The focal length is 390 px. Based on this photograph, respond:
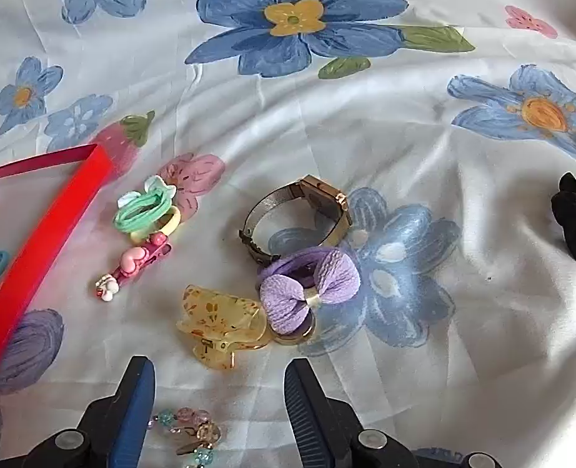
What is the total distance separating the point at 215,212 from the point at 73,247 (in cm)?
11.6

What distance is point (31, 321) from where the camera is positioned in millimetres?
211

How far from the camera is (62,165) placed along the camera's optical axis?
31.5 centimetres

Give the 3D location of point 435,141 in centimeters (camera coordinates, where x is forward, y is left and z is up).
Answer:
(23.4, -9.8, 6.1)

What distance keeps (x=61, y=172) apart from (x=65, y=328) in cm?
18.6

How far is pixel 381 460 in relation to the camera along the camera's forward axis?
0.070m

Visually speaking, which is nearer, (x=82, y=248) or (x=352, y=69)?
(x=82, y=248)

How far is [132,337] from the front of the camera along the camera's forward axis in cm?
19.2

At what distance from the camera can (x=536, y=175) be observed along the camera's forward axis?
0.201 metres

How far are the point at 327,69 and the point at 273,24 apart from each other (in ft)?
0.505

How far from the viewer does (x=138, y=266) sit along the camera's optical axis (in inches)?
8.96

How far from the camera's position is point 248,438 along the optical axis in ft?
0.466

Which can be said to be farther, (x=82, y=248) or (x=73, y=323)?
(x=82, y=248)

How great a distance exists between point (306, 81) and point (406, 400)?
11.31 inches

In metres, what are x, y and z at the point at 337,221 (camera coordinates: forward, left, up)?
(0.211, -0.027, 0.007)

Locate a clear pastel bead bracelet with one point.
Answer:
(190, 458)

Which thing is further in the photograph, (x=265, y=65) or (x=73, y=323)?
(x=265, y=65)

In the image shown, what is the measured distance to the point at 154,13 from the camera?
457 millimetres
